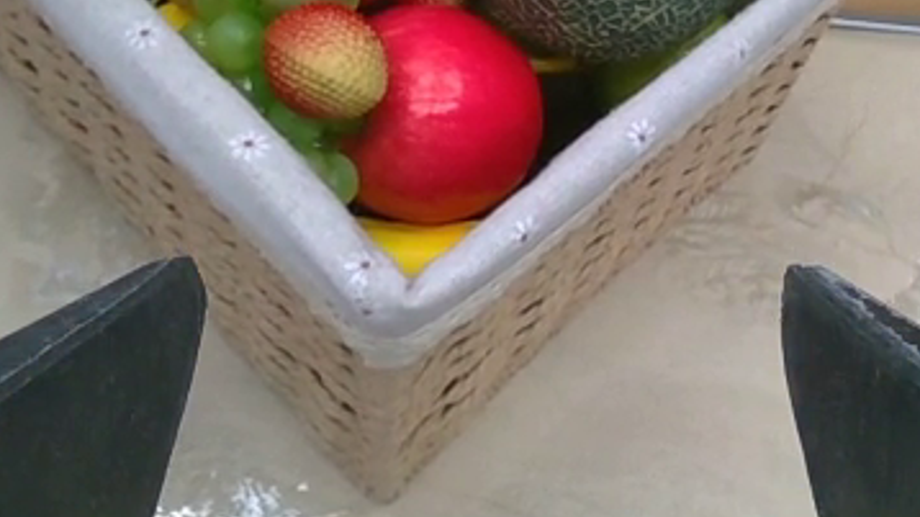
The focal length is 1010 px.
How much space is there between your fingertips and the fruit basket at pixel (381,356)?
4.8 inches
